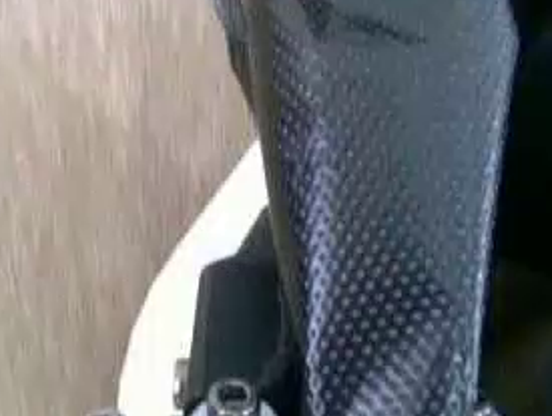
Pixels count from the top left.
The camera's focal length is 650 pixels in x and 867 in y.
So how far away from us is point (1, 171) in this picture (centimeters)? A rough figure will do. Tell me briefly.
Depth: 36cm.
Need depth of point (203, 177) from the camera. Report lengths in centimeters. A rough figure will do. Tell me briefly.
Depth: 40cm.
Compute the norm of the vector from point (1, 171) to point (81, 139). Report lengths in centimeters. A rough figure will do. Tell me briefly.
Roughly 5cm in a straight line.
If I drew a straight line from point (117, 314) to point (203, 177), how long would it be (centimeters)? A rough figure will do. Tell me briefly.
Around 8cm, point to point.
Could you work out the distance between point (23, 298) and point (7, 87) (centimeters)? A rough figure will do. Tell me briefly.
About 9cm apart.
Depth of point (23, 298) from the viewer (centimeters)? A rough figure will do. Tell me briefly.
Roughly 35cm.
